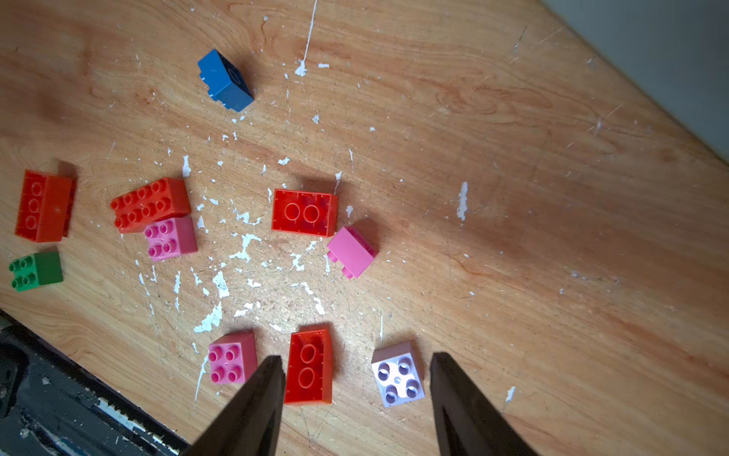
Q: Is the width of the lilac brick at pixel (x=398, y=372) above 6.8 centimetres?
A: No
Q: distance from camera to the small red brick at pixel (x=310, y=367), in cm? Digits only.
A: 20.4
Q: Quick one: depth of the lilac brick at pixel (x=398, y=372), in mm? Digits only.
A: 189
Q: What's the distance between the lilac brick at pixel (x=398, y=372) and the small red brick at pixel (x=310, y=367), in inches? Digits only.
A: 2.8
